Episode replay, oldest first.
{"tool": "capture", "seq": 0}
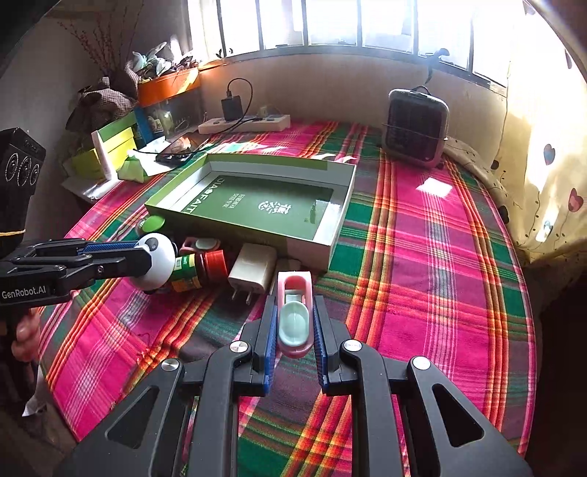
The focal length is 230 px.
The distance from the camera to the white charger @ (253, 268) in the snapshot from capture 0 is 19 cm.
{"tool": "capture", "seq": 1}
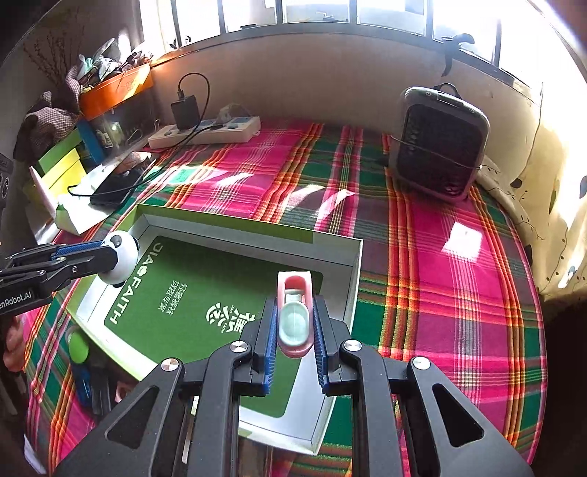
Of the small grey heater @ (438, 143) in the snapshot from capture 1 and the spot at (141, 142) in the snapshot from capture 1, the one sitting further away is the spot at (141, 142) in the snapshot from capture 1.
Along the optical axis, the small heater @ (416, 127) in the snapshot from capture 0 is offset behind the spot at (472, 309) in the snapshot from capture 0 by 14 cm.
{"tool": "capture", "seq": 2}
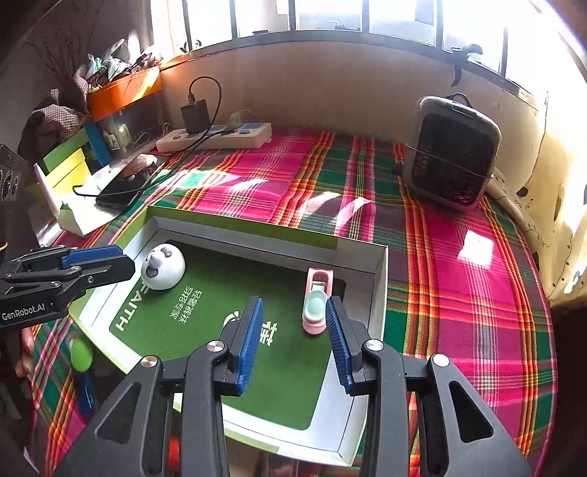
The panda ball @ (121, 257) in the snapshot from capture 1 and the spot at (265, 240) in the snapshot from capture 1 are 12 cm apart.
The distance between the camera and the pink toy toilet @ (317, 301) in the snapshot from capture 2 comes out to 14 cm.
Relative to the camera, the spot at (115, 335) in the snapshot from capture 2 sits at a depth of 14 cm.
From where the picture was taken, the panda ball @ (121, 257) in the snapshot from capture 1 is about 14 cm away.
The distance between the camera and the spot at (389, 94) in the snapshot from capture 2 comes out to 32 cm.
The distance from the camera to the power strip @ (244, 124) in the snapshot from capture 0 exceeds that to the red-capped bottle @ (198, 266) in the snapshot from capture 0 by 32 cm.
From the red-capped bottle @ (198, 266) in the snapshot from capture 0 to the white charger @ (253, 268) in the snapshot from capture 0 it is 5 cm.
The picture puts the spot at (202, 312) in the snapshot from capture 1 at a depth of 17 cm.
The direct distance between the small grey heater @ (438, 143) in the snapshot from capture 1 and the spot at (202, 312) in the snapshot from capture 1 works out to 29 cm.
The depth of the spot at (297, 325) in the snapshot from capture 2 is 16 cm.
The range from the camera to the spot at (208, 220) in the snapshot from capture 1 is 20 cm.
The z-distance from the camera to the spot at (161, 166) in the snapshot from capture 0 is 38 cm.
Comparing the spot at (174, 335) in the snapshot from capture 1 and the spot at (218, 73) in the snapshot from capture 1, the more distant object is the spot at (218, 73) in the snapshot from capture 1.
